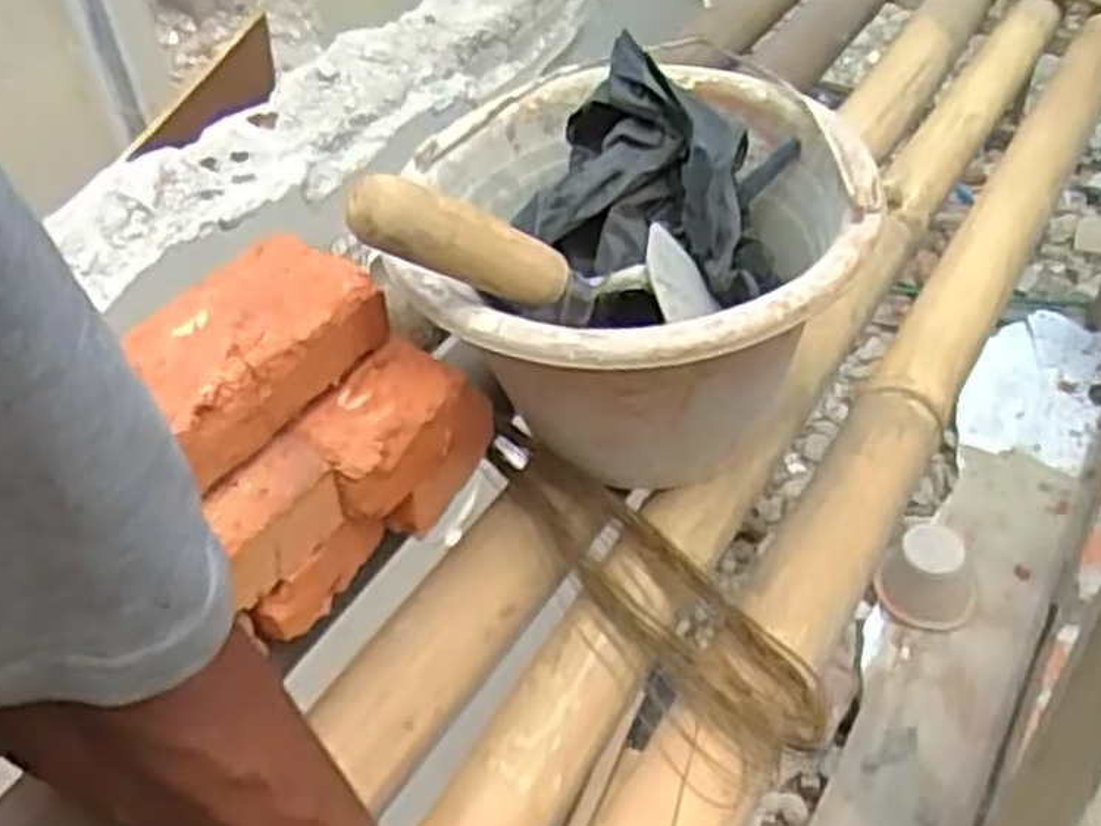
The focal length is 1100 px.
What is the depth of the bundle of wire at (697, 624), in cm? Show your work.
Edge pixels: (489, 449), (817, 748)
Actual size: about 23.0 cm
Apparent size = sqrt((817 - 489)^2 + (748 - 449)^2) = 444 px
Distance from the camera = focal length * actual size / apparent size = 1100 * 23.0 / 444 = 57.0 cm
